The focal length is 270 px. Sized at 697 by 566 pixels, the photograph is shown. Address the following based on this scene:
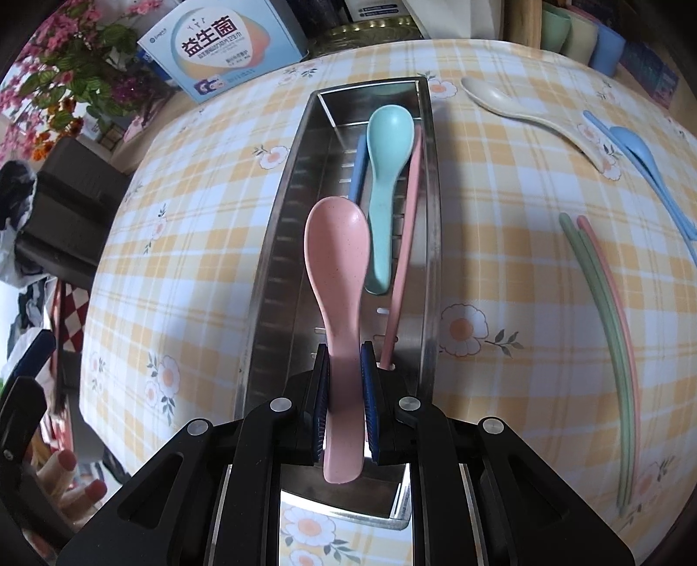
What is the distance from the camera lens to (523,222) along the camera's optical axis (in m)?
0.144

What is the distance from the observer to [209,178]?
25.6 centimetres

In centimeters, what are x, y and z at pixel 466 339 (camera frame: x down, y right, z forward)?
(2.8, 6.9, 13.9)

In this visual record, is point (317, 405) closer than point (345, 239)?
Yes

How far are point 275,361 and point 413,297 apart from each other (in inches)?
3.51

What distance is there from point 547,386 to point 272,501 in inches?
5.91

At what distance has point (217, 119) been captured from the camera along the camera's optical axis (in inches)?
11.98

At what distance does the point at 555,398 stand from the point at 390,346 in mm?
107

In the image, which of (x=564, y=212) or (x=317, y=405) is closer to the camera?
(x=317, y=405)

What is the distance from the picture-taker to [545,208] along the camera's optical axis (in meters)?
0.141

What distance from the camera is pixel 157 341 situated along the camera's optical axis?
21.4cm

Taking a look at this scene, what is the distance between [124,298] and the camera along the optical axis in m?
0.256

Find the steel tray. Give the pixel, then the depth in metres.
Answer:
(279, 244), 0.152 metres

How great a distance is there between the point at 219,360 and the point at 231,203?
142 mm

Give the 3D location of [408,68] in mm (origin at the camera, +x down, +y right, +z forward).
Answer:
(-247, 72, 220)

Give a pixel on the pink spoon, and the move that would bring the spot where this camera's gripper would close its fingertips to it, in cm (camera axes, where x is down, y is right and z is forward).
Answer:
[338, 270], offset (-4.6, -0.4, 1.1)

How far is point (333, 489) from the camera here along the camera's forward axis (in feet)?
0.381

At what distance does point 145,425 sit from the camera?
0.195 meters

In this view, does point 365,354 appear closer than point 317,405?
No
